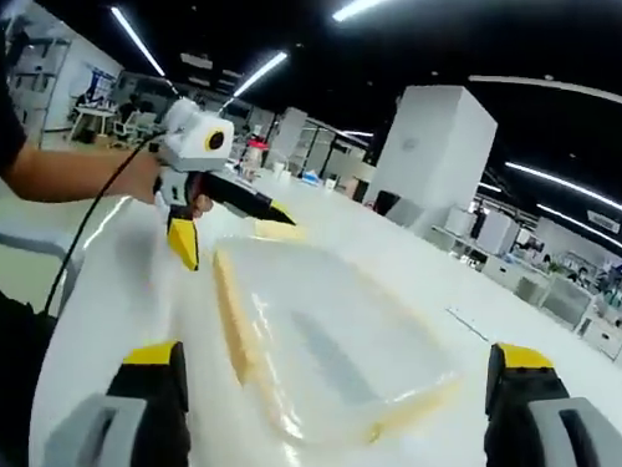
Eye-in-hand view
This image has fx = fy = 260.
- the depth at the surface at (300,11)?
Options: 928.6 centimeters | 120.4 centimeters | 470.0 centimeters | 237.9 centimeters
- 237.9 centimeters
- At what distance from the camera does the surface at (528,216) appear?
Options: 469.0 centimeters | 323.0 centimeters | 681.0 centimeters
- 469.0 centimeters
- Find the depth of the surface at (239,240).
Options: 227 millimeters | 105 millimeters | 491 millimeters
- 227 millimeters
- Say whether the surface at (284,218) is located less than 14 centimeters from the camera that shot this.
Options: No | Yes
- No
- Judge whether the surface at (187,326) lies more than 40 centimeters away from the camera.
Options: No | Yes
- No
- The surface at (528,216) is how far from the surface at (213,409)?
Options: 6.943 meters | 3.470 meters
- 6.943 meters
